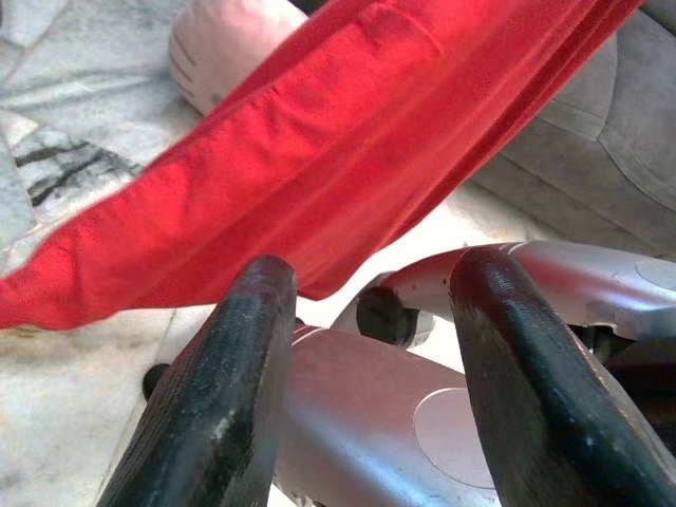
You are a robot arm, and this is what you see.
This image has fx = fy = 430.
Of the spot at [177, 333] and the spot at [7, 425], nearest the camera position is the spot at [7, 425].
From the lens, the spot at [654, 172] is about 94.9 cm away.
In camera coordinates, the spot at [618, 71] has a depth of 90.6 cm.
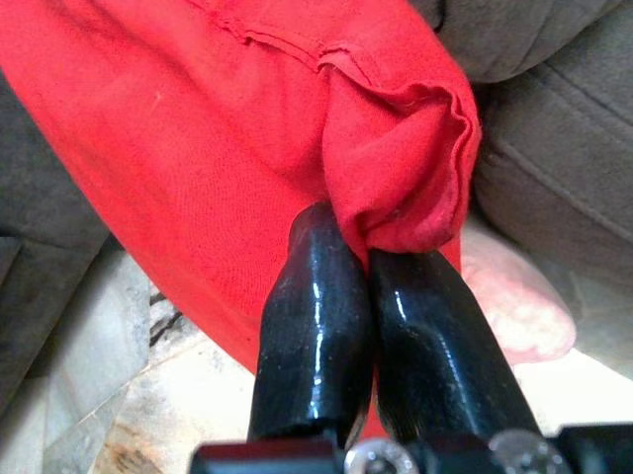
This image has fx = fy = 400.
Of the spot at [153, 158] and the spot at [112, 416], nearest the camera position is the spot at [153, 158].
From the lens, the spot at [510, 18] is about 13.8 cm away.
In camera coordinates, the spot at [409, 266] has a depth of 6.2 cm.
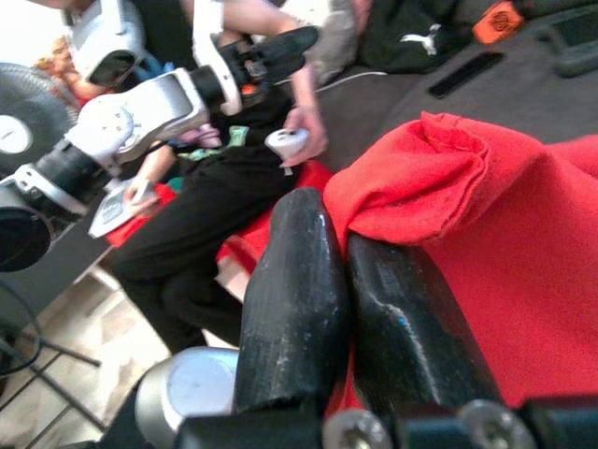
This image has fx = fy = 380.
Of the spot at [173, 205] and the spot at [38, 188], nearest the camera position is the spot at [38, 188].
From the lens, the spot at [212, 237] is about 87.3 cm away.
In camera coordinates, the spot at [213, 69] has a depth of 35.4 cm.
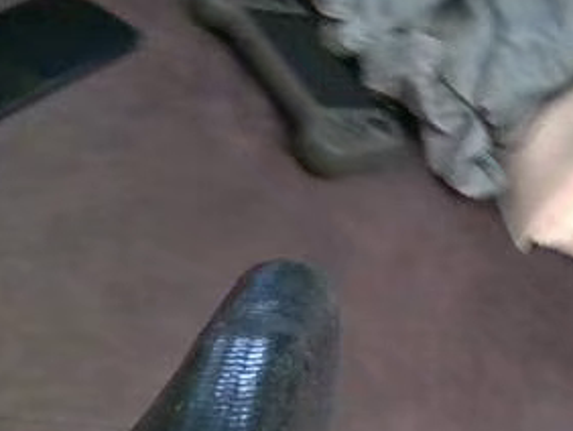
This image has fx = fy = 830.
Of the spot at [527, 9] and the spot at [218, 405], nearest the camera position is the spot at [218, 405].
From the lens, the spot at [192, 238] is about 57.2 cm away.
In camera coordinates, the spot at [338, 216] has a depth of 62.7 cm.
